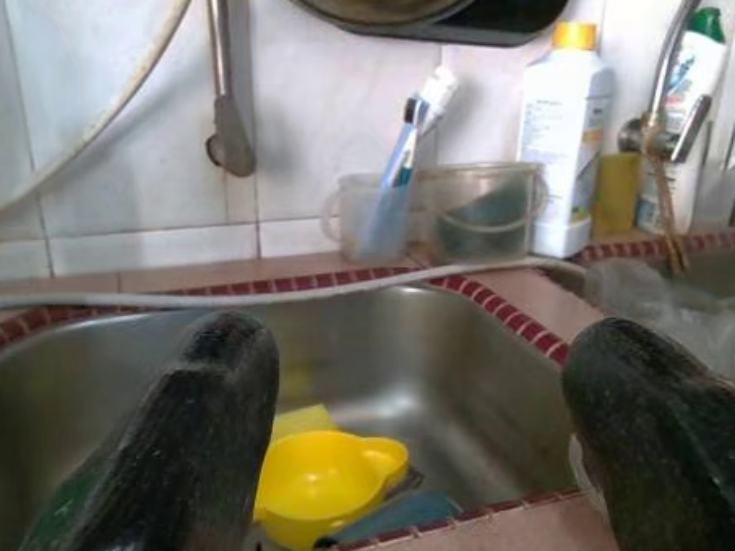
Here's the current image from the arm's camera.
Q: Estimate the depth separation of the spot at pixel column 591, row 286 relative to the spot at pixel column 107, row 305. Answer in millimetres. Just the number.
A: 123
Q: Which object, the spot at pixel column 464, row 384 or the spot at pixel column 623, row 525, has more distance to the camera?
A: spot at pixel column 464, row 384
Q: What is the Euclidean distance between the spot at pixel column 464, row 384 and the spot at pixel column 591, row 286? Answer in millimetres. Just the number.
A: 177
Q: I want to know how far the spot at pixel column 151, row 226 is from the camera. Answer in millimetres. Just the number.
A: 606
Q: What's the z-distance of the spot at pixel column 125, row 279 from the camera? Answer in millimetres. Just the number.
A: 590
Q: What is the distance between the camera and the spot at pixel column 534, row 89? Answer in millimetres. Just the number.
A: 636
